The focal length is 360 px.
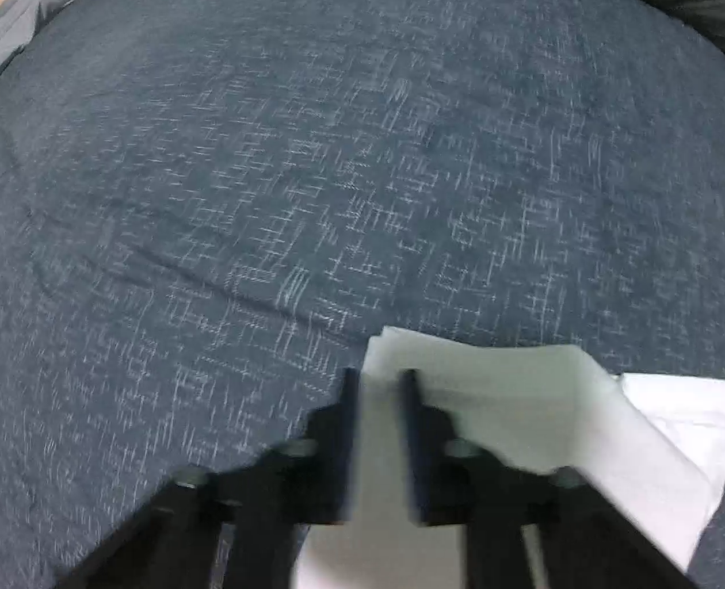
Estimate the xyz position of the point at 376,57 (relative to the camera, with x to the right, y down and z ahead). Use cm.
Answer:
(0.8, -17.2, 21.8)

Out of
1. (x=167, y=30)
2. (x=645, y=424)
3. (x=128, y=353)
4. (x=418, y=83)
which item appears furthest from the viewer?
(x=167, y=30)

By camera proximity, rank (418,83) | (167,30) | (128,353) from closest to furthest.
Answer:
(128,353)
(418,83)
(167,30)

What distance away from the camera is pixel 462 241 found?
0.176 metres

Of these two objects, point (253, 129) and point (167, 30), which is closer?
point (253, 129)

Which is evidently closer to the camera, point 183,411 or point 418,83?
point 183,411

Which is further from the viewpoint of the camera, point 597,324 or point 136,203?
point 136,203

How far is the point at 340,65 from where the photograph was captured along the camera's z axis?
8.53 inches

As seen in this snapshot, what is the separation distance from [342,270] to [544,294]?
0.339 ft

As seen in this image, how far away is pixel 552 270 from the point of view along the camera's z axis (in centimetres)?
16.9

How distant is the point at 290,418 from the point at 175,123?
215 mm

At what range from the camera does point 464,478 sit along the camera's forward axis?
2.84 inches

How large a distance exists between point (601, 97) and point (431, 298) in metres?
0.223

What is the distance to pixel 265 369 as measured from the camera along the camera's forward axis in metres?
0.167

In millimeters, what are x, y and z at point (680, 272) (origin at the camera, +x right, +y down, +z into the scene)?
(204, -14, 163)

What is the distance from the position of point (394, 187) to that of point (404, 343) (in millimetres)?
84

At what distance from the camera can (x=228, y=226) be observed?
0.187 metres

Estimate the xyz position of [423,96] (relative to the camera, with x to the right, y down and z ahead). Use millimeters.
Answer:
(38, -128, 204)

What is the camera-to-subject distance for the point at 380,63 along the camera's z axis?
0.216 metres

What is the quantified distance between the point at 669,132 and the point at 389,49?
24.4 cm

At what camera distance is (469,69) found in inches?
8.33

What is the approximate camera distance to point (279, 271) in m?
0.179

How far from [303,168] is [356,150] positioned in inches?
1.25
